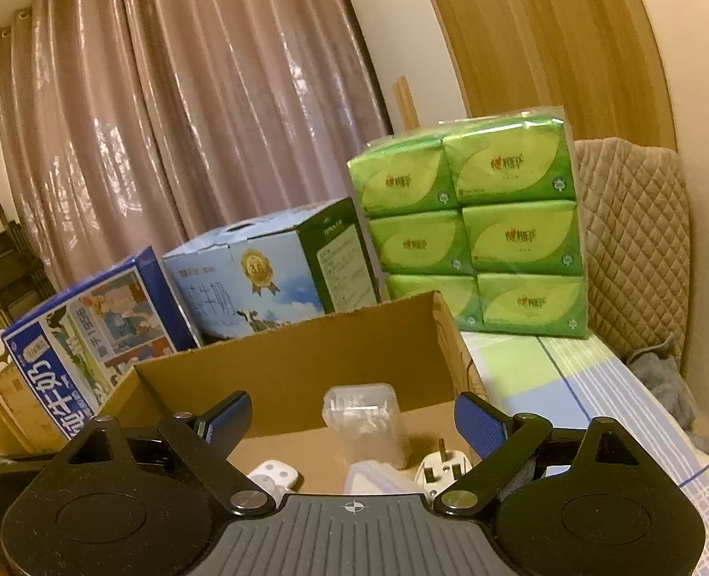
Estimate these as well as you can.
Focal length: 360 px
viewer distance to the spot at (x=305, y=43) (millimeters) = 1090
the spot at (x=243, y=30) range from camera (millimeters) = 1063
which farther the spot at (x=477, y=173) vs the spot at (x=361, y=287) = spot at (x=361, y=287)
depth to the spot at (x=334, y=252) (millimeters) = 396
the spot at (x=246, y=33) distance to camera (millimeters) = 1072
